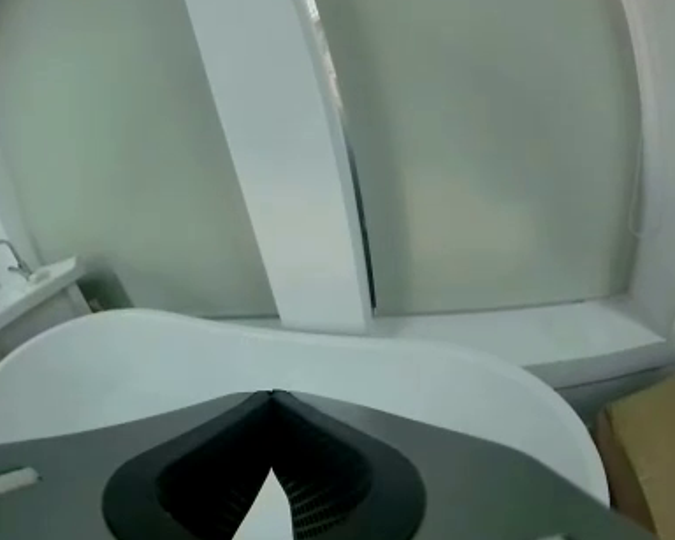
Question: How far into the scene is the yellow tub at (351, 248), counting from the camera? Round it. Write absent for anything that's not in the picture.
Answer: absent

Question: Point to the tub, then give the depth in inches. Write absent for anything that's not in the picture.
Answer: (238, 350), 26 inches

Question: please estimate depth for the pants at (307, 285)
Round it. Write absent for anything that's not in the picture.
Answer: absent

